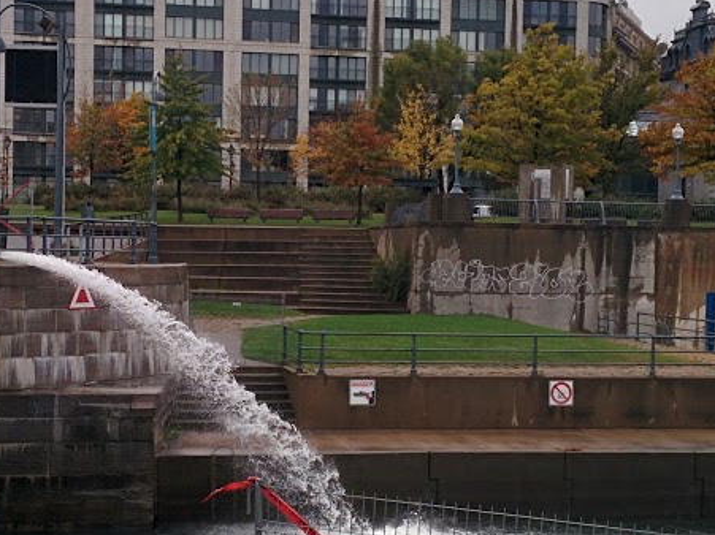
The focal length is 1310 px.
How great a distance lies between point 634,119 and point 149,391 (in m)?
49.2

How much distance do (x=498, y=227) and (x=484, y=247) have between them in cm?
97

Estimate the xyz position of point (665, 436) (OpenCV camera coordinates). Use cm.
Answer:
(577, 317, 2460)

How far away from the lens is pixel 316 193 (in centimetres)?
6258

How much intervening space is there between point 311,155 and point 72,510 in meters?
48.1

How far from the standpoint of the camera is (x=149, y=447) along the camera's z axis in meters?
21.7

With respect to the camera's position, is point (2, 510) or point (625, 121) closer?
point (2, 510)

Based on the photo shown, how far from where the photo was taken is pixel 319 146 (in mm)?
68540

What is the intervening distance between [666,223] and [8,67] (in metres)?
21.6

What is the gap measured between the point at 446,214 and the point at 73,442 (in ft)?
63.9

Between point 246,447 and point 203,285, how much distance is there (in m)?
17.9

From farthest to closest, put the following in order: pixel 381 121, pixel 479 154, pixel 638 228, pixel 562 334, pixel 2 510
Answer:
pixel 381 121
pixel 479 154
pixel 638 228
pixel 562 334
pixel 2 510

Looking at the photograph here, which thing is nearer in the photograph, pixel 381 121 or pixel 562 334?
pixel 562 334

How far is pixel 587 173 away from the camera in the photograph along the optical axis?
2246 inches

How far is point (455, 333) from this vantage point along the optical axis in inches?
1178

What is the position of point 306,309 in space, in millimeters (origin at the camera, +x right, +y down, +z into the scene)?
(-1491, 1236, 38338)

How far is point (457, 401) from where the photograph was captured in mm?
24589

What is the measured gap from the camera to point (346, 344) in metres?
28.3

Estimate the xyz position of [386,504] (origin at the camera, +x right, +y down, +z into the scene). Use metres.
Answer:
(0.48, 4.00, 21.97)

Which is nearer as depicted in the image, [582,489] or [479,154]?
[582,489]

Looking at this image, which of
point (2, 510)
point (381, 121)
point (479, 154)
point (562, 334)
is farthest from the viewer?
point (381, 121)

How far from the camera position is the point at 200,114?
2171 inches

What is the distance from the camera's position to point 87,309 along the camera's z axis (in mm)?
23362
